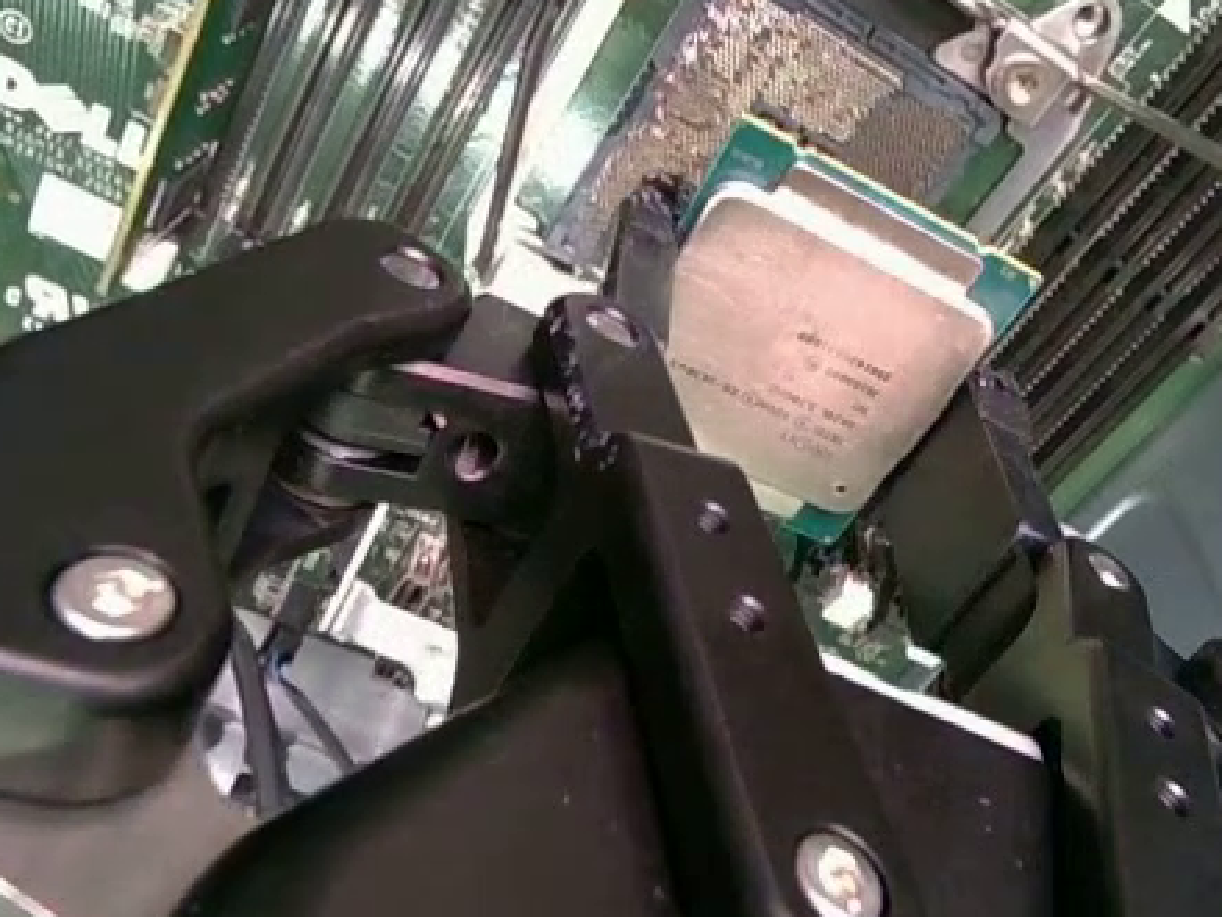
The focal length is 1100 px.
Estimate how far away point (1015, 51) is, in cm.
16.2
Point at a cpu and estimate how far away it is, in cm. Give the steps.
Location: (820, 362)
Endpoints: (678, 254), (944, 404)
Apparent size = √((944 − 678)² + (404 − 254)²) = 305 px
Actual size ≈ 4.2 cm
Distance from the camera = focal length × actual size ÷ apparent size = 1100 × 4.2 ÷ 305 = 15.1 cm
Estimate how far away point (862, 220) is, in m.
0.142
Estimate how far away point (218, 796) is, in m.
0.064
